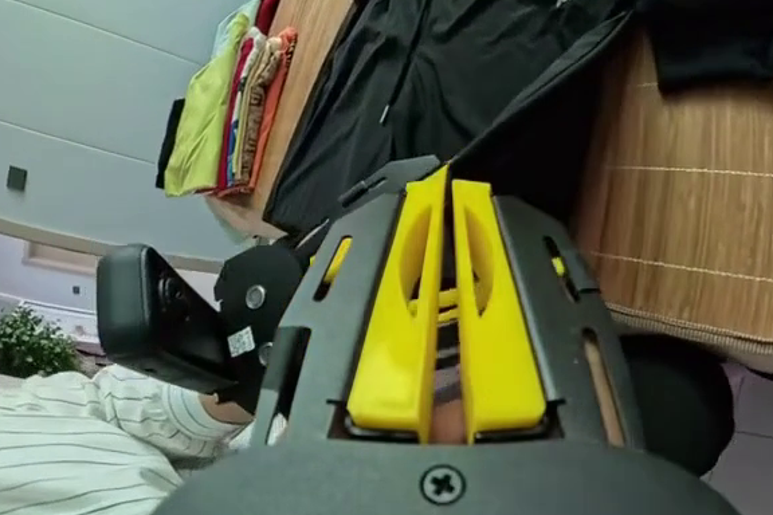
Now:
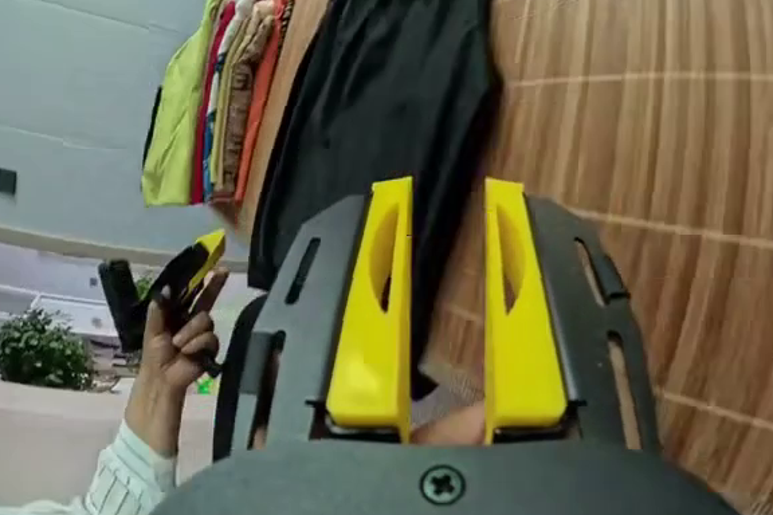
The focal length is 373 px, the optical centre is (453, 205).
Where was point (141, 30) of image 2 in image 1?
[148, 48]
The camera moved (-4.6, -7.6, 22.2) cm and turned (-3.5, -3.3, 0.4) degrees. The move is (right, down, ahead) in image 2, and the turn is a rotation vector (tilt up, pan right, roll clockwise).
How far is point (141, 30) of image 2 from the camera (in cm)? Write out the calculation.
In image 1: (148, 48)
Lens distortion: too large to triangulate
Depth ≈ 127.4 cm
